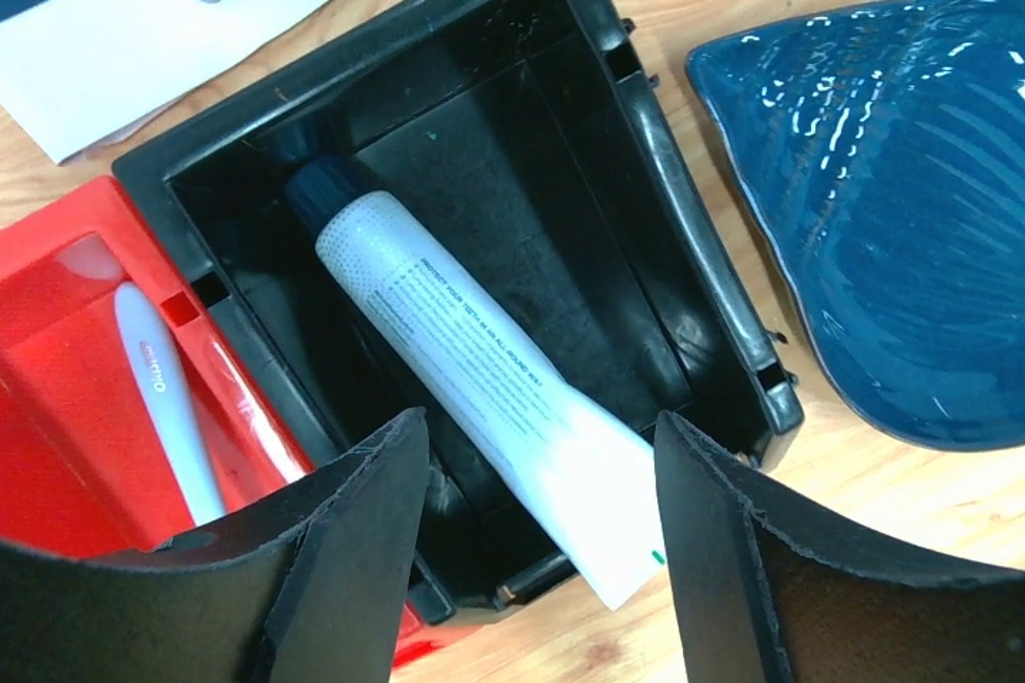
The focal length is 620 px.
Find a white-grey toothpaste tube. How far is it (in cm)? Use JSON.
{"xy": [570, 456], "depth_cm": 19.5}
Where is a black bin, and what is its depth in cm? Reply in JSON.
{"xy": [482, 99], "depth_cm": 21.4}
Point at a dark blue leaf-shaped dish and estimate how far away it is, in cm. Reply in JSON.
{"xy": [927, 121], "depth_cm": 21.1}
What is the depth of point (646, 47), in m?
0.218
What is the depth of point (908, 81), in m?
0.206
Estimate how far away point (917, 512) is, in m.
0.270
